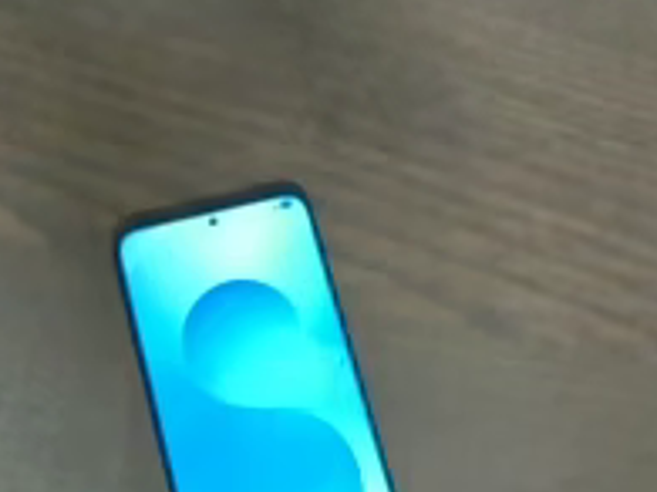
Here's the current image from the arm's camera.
Query: Which of these two is further from the camera: the point at 638,183, the point at 11,298?
A) the point at 11,298
B) the point at 638,183
Result: B)
Query: What distance separates the point at 651,220 from the camera?
A) 92.7 cm
B) 46.0 cm
C) 22.8 cm
Result: B)
Query: Let me know whether the point at 271,321 is farther from the camera than 90 cm.
A) No
B) Yes
Result: A)
Query: Tell me the distance between the camera and the point at 271,55.
A) 43.6 cm
B) 29.8 cm
Result: A)
Query: Find the depth of the point at 604,244.
A) 76.5 cm
B) 129.4 cm
C) 26.7 cm
D) 45.2 cm
Result: D)
Query: The point at 496,433: more than 60 cm from the lens or not?
A) No
B) Yes
Result: A)
